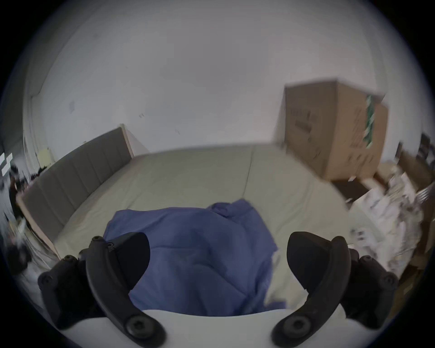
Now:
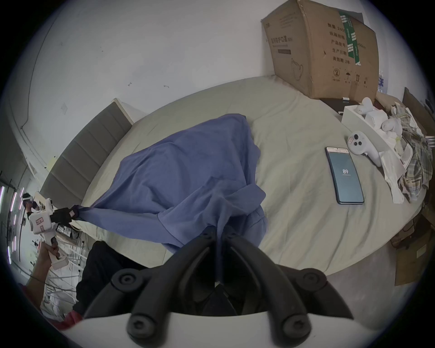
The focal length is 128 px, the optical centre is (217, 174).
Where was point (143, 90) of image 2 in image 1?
[152, 126]
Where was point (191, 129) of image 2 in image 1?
[206, 213]
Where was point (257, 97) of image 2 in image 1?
[273, 176]
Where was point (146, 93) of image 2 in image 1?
[154, 130]
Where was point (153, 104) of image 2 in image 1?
[158, 144]
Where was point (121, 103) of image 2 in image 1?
[127, 131]
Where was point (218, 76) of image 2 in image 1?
[231, 134]
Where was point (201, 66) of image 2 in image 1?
[217, 119]
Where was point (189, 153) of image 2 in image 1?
[205, 247]
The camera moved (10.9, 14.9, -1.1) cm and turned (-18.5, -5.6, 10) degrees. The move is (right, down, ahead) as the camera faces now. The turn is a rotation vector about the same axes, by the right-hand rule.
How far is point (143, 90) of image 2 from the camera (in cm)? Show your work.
Same point in image 1: (152, 126)
Lens distortion: too large to triangulate
Depth ≈ 91.8 cm
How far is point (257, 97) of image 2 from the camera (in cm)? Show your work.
Same point in image 1: (273, 176)
Lens distortion: too large to triangulate
Depth ≈ 52.4 cm
